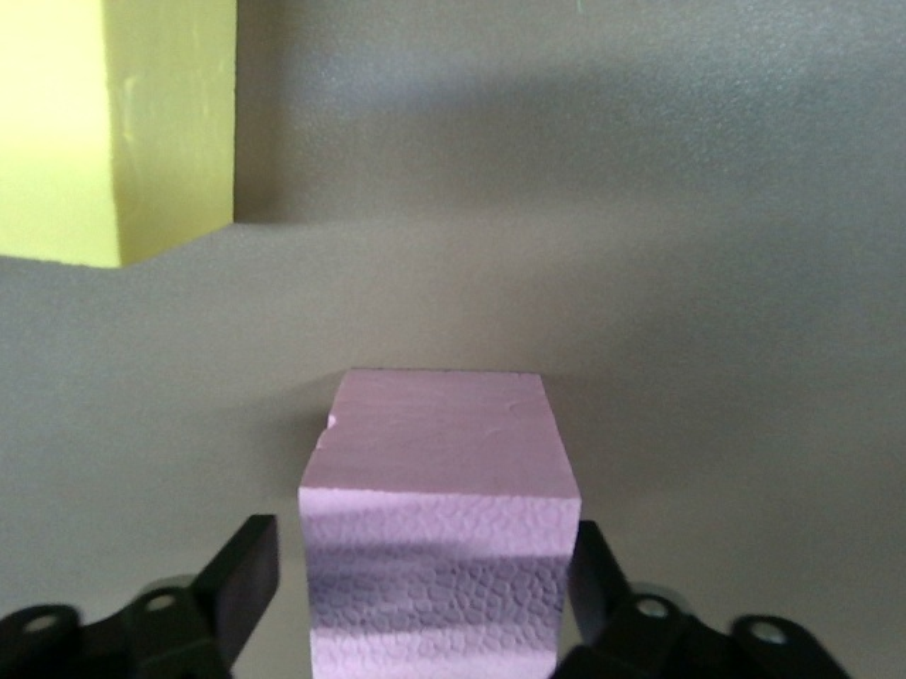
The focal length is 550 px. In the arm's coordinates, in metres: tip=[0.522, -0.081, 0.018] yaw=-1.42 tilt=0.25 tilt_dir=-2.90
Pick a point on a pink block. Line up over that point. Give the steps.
Pink block: pixel (442, 467)
Where the gripper would land: (423, 552)
Offset right in the picture ~ 0.007 m
Offset up in the picture ~ 0.045 m
Picture right, in the arm's axes = (cos(yaw), sin(yaw)) = (cos(-1.42), sin(-1.42)) = (0.150, -0.989)
Picture up, in the arm's axes = (-sin(yaw), cos(yaw)) = (0.989, 0.150)
Move = offset right * picture right + offset up * picture up = 0.007 * (0.150, -0.989) + 0.045 * (0.989, 0.150) = (0.046, 0.000) m
New position = tip + move = (0.522, -0.081) + (0.046, 0.000) = (0.568, -0.081) m
Distance to move = sqrt(0.046**2 + 0.000**2) = 0.046 m
Already lined up (within 0.02 m)? 0.046 >= 0.02, so no
